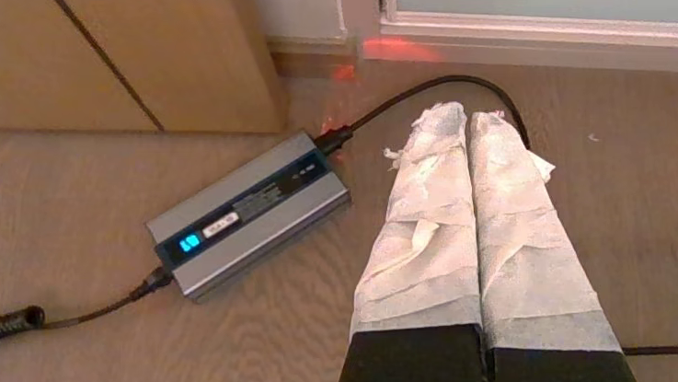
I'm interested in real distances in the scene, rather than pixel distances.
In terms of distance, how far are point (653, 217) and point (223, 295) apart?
541 millimetres

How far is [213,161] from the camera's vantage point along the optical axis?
2.663 ft

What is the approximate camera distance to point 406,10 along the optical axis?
0.787m

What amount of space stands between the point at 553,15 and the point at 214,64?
44.1cm

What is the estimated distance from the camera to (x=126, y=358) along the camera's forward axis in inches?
28.77

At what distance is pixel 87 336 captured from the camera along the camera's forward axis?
746mm

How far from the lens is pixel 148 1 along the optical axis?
1.828 feet

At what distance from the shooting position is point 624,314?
68.4 cm

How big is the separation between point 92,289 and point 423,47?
20.49 inches

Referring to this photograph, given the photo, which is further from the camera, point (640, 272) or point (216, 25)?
point (640, 272)

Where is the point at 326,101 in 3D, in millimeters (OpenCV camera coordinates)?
(-16, -124, 829)

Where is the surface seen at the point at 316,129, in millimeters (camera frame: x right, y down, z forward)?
(-29, -85, 817)

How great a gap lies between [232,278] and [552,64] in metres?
0.516

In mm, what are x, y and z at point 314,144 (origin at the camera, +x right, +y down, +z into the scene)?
(-29, -58, 749)

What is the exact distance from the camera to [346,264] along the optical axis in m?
0.742

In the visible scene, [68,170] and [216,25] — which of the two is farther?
[68,170]

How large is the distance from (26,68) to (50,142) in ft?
0.615

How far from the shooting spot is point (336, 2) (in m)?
0.732

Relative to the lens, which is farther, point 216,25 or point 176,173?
point 176,173

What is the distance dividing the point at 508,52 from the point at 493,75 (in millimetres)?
37

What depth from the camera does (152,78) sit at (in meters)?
0.687
